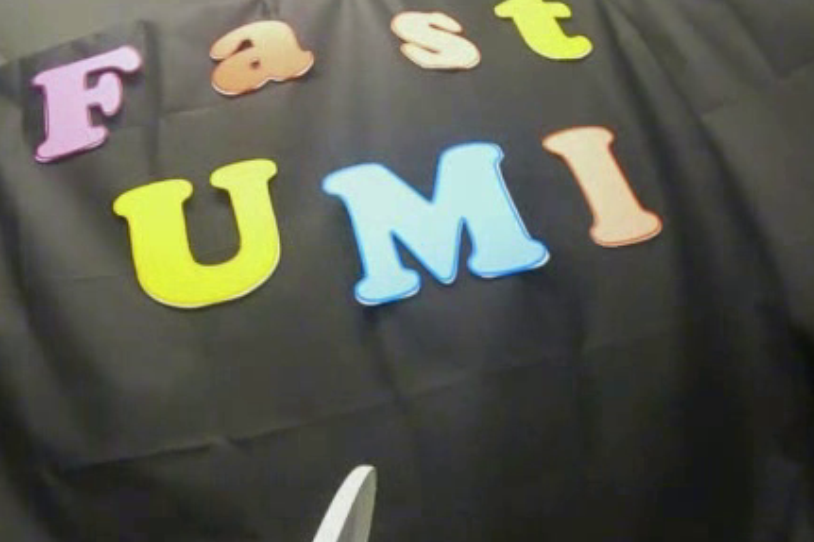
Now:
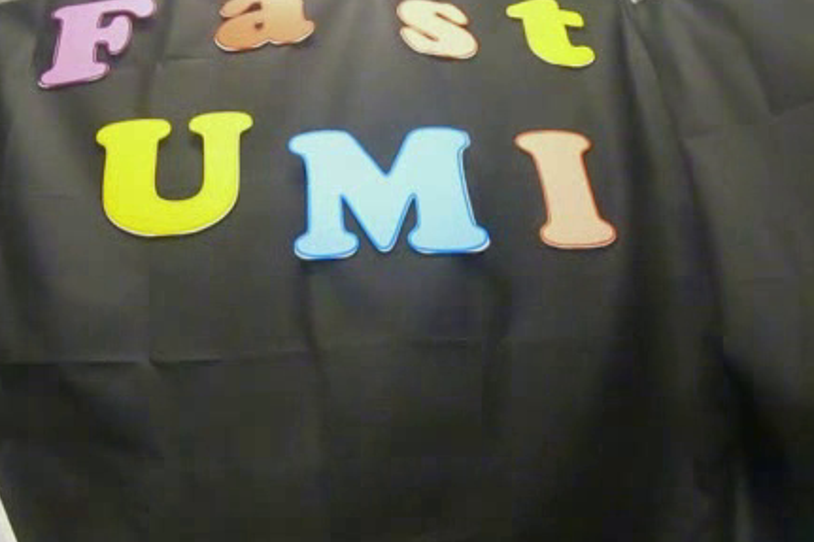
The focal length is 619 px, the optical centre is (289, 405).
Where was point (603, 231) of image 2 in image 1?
[649, 222]
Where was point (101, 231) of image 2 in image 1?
[143, 309]
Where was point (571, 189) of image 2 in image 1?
[608, 185]
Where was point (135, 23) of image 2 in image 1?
[123, 79]
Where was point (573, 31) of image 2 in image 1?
[563, 22]
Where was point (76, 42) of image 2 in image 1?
[66, 108]
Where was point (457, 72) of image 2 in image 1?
[467, 83]
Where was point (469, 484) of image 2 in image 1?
[579, 504]
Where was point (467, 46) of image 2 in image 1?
[469, 54]
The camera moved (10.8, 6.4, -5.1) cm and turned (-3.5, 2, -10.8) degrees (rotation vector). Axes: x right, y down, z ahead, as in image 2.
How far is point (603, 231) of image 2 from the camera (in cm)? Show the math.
Match in image 1: (649, 222)
Lens distortion: too large to triangulate
Depth ≈ 105.1 cm
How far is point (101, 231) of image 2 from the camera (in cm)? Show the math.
Match in image 1: (143, 309)
Lens distortion: too large to triangulate
Depth ≈ 106.9 cm
